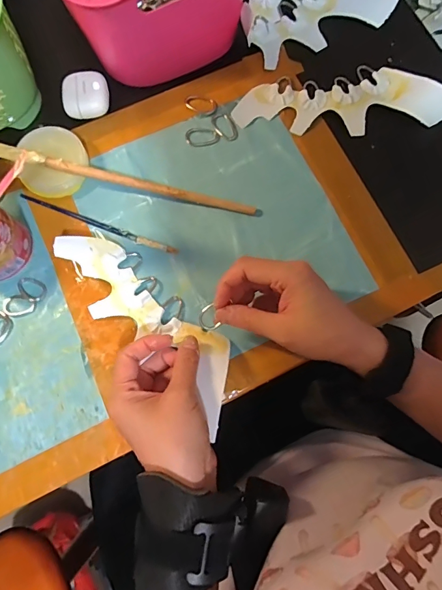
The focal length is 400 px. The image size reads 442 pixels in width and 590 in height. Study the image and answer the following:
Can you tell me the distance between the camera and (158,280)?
1.273ft

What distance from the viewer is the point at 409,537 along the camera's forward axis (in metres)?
0.234

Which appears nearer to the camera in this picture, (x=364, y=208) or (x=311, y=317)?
(x=311, y=317)

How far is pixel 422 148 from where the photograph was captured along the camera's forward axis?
0.412 metres

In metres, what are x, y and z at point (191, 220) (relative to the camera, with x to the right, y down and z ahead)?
(-0.029, -0.076, 0.400)

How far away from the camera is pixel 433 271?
377 millimetres

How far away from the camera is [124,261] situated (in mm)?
387

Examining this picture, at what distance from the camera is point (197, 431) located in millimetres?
292

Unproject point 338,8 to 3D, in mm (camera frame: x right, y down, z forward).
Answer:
(136, -331, 437)

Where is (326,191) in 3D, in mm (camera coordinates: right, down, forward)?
(110, -108, 405)

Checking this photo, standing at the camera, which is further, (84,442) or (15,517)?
(15,517)

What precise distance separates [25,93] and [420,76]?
41.0 cm

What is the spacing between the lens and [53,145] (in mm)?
382

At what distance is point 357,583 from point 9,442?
0.973 ft

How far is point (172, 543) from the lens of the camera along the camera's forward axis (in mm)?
266

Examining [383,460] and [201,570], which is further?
[383,460]

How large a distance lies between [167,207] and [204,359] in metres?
0.160

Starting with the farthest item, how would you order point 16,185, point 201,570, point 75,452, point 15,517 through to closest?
point 15,517, point 16,185, point 75,452, point 201,570

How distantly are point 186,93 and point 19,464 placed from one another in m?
0.397

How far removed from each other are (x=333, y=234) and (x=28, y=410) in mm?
331

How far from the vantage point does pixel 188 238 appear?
1.298ft

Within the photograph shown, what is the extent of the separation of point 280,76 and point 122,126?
0.182 metres

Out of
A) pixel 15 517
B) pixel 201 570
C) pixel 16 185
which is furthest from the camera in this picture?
pixel 15 517
